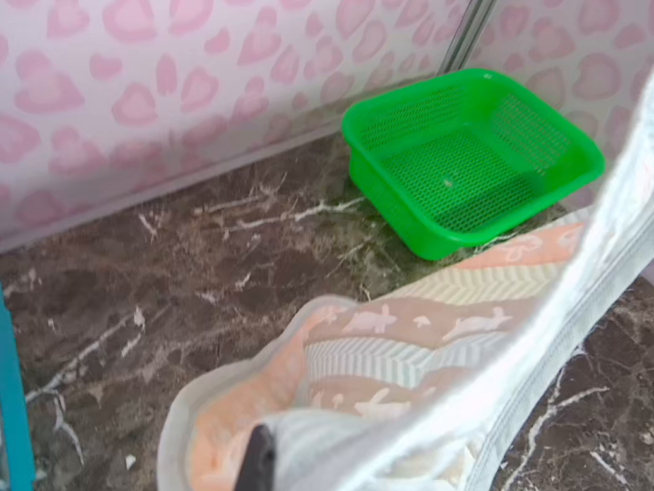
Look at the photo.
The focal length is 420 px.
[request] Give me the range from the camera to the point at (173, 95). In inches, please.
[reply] I'd estimate 20.8 inches.
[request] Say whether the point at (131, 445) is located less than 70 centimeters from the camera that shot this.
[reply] Yes.
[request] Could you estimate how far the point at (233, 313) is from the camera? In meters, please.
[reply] Looks like 0.519 meters.
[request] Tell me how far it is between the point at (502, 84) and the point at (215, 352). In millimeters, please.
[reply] roughly 642 millimeters
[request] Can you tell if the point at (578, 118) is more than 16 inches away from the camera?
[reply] Yes.
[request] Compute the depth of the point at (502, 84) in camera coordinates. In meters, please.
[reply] Roughly 0.771 meters from the viewpoint.
